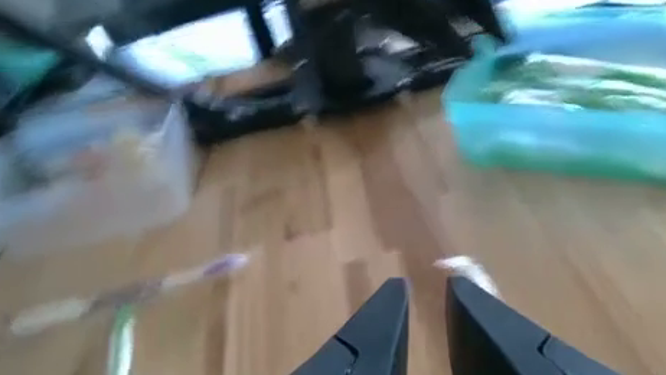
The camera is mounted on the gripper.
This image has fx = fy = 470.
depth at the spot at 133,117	0.489 meters
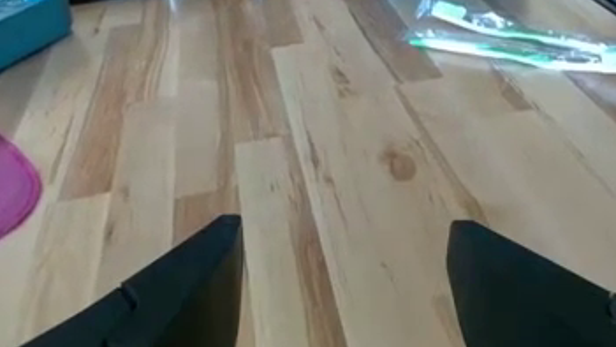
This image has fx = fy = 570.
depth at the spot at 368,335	0.286 meters
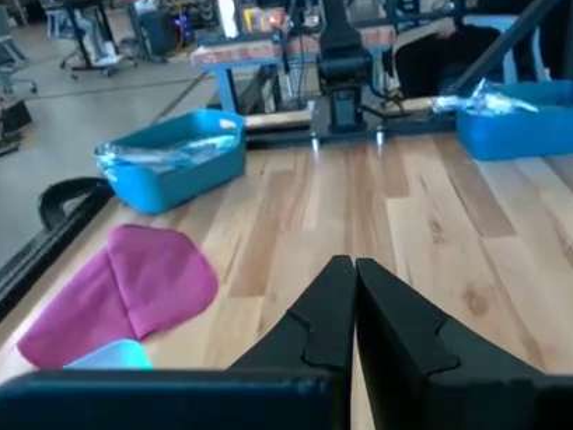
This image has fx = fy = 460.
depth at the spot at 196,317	0.443 meters
